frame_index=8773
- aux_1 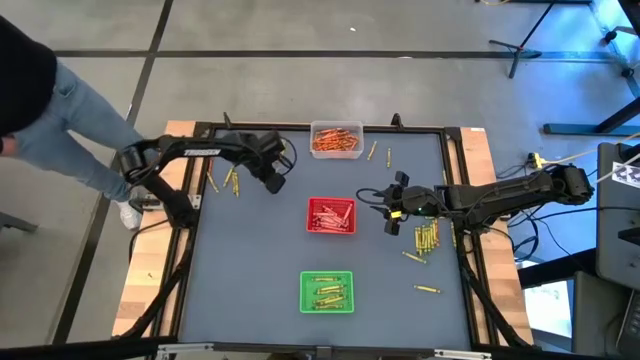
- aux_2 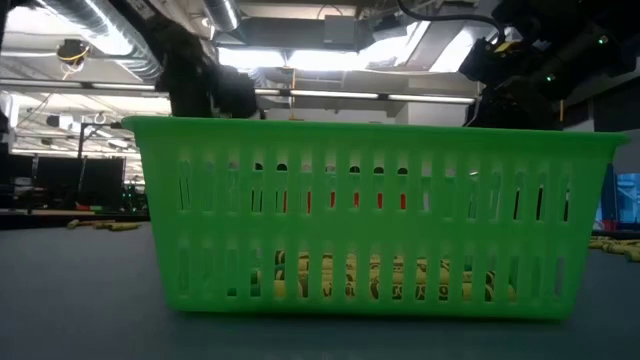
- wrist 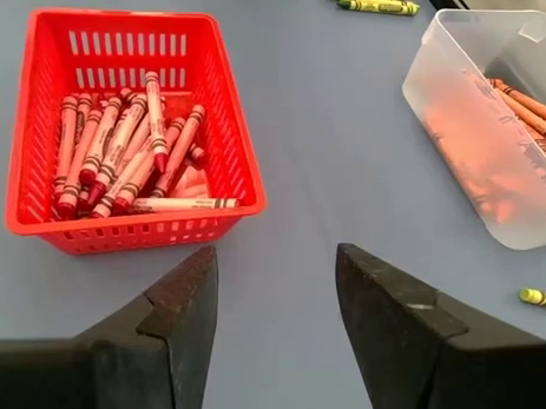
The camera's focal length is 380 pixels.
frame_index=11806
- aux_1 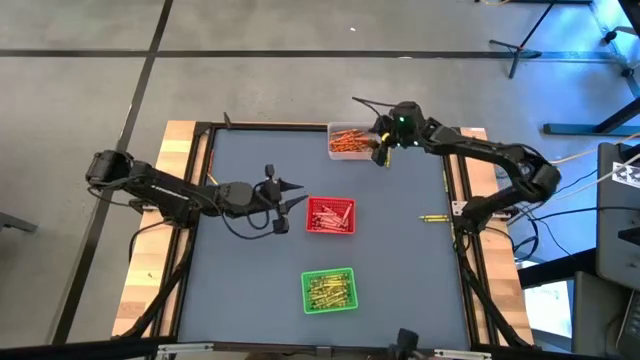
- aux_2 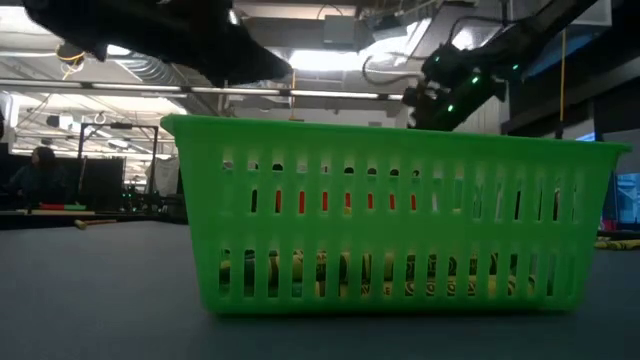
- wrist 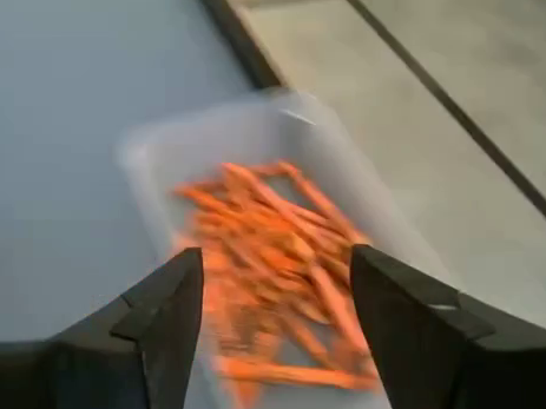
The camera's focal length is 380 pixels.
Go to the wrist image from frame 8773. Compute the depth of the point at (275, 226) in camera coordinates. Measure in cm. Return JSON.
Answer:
{"estimate_cm": 24}
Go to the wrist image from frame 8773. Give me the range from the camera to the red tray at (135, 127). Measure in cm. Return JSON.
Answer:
{"estimate_cm": 23}
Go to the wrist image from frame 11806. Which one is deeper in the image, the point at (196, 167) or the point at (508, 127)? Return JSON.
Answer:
{"estimate": "point at (508, 127)"}
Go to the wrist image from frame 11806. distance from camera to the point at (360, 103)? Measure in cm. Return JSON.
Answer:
{"estimate_cm": 156}
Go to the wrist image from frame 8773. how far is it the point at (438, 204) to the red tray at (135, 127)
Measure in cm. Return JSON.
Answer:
{"estimate_cm": 22}
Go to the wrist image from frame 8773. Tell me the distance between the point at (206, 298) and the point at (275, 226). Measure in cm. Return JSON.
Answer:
{"estimate_cm": 16}
